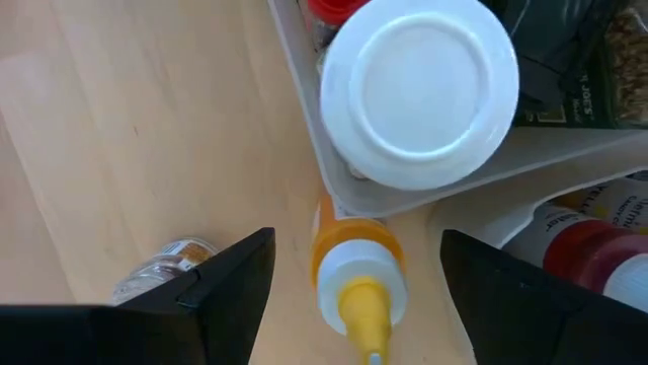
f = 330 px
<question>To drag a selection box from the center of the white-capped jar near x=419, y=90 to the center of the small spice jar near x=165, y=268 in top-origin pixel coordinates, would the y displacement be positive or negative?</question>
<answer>positive</answer>
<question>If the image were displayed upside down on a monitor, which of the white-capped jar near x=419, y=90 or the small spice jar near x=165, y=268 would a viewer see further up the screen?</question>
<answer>the small spice jar</answer>
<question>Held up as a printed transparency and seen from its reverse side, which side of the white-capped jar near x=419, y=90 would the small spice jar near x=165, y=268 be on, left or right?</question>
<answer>right</answer>
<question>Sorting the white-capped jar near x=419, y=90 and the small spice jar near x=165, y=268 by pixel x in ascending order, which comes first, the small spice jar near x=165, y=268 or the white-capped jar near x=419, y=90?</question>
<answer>the small spice jar</answer>
